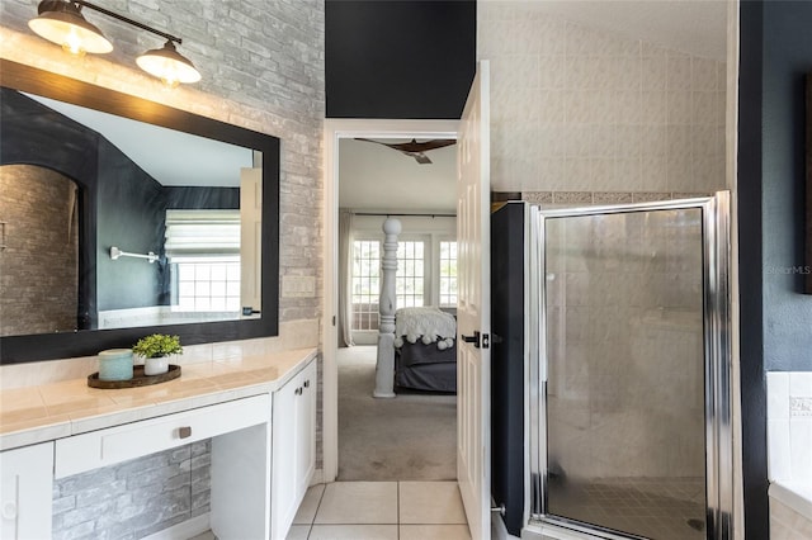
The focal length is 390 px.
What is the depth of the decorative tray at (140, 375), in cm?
148.0
